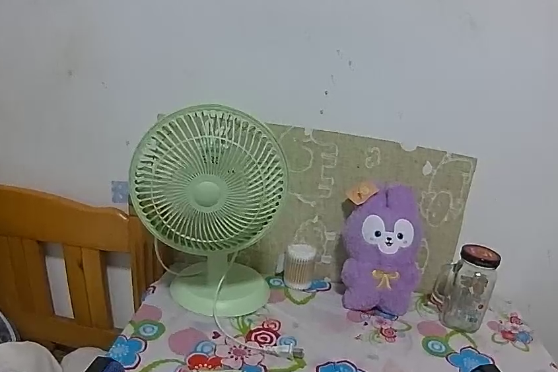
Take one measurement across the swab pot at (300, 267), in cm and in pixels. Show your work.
Real span: about 8.8 cm
Edge pixels: (296, 290), (302, 244)
Apparent span = sqrt((302 - 296)^2 + (290 - 244)^2) = 46 px
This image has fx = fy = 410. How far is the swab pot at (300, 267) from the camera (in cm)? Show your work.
Distance from the camera = focal length * real span / apparent span = 410 * 8.8 / 46 = 78.4 cm
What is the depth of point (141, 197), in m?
0.54
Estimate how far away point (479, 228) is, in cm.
75.1
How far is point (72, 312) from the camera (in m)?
0.83
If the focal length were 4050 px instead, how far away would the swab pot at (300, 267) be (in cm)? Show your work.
Distance from the camera = focal length * real span / apparent span = 4050 * 8.8 / 46 = 774.8 cm
